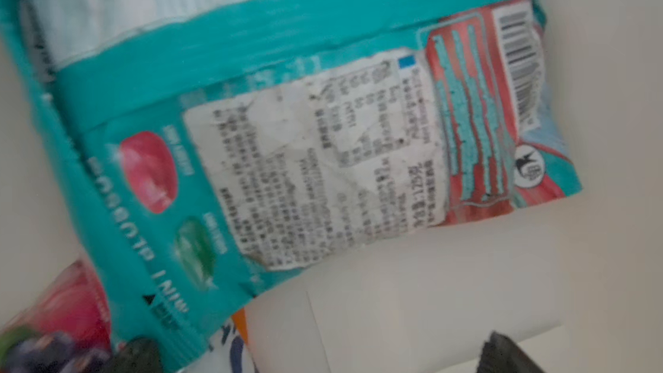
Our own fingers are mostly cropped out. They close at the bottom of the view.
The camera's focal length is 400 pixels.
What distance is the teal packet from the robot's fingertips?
7.5cm
